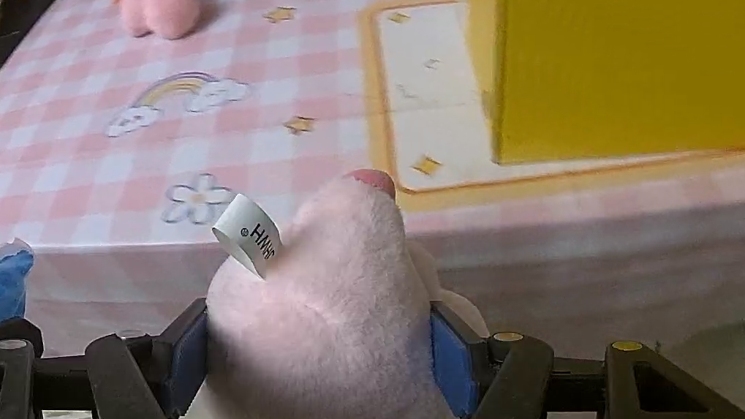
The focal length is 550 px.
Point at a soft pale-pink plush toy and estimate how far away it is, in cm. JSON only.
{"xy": [330, 318], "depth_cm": 11.1}
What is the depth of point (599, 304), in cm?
29.3
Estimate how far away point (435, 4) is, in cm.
40.2
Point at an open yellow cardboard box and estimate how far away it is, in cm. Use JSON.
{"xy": [666, 18], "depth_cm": 20.0}
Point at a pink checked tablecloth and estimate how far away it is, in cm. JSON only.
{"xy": [264, 47], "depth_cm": 40.1}
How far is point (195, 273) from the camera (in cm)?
29.5
